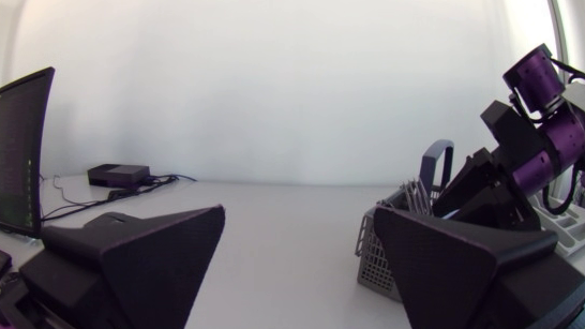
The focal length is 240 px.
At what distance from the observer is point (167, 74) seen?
2.440ft

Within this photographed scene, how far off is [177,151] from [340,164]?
0.575m

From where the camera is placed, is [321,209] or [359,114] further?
[359,114]

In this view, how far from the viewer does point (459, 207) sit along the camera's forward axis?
0.748 ft

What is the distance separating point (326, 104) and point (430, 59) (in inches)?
16.84

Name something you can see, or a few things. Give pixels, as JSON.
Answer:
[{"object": "basket", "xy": [379, 255]}]

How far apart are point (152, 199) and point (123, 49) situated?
627mm

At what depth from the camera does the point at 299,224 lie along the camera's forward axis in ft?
1.731

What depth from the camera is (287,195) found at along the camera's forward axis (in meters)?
0.712

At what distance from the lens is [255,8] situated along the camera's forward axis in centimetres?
69.2

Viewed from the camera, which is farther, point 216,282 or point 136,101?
point 136,101

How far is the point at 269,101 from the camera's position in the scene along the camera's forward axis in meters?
0.762

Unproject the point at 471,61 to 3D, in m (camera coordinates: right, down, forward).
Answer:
(0.706, -0.402, 0.702)

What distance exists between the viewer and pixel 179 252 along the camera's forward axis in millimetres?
69

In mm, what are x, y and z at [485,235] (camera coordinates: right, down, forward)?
(51, 19, 48)

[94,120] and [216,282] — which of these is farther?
[94,120]

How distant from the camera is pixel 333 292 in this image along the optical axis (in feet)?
1.028

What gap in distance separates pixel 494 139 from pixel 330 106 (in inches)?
29.11
